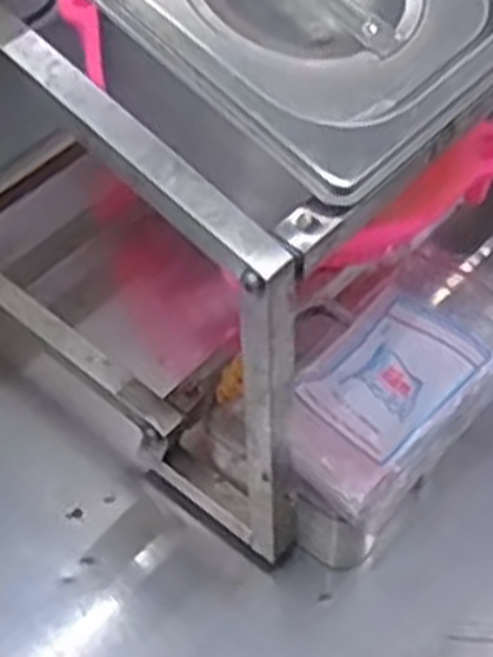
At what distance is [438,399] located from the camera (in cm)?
50.2

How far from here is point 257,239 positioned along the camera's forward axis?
0.370 meters

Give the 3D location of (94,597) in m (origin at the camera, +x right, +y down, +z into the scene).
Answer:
(-0.077, 0.137, 0.539)

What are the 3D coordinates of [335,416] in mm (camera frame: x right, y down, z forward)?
(42, 42, 499)

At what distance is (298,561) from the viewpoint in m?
0.548

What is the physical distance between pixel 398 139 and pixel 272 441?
0.140 meters

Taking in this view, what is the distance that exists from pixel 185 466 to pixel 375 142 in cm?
23.1

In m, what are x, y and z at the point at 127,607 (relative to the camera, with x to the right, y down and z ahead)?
(-0.059, 0.138, 0.525)

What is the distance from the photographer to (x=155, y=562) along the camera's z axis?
545 mm

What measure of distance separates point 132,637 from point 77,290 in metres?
0.232

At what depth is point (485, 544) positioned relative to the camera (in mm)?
551

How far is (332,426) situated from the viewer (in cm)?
49.5

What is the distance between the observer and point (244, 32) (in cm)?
43.0

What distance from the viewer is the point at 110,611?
525 mm

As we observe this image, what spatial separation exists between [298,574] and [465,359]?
14.1cm

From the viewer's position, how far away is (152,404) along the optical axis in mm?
536
